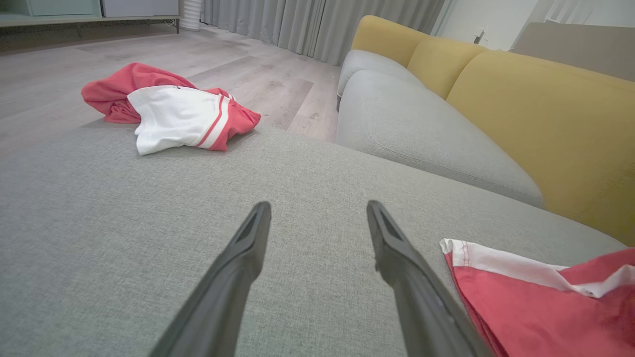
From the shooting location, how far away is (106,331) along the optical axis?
0.142 m

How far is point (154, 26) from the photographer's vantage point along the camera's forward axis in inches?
96.31

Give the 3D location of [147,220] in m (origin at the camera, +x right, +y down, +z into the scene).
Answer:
(-0.147, 0.027, 0.206)

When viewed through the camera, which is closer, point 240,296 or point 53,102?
point 240,296

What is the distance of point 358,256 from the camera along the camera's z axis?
23.0 cm

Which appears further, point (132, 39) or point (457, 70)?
point (132, 39)

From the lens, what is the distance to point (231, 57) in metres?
2.216

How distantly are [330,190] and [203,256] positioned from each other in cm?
16.1

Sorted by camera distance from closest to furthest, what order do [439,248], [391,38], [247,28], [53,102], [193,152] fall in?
[439,248]
[193,152]
[53,102]
[391,38]
[247,28]

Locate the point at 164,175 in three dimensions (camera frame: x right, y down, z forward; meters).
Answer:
(-0.162, -0.014, 0.253)

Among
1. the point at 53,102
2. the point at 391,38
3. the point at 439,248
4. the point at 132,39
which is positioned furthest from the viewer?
the point at 391,38

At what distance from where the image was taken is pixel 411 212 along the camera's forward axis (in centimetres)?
30.7

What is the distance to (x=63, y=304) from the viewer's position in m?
0.146

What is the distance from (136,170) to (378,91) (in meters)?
0.926

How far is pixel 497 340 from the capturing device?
183 mm

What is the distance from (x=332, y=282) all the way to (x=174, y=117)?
0.276m

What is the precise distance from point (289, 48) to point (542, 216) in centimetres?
368.8

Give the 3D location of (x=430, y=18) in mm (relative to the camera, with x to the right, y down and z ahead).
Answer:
(1456, -2204, 3047)

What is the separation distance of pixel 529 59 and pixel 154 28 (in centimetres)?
311.8

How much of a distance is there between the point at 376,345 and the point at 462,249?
5.55 inches

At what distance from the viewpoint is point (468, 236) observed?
0.296 m

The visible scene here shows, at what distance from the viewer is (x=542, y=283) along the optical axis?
0.793 ft

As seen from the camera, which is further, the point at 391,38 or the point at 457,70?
the point at 391,38
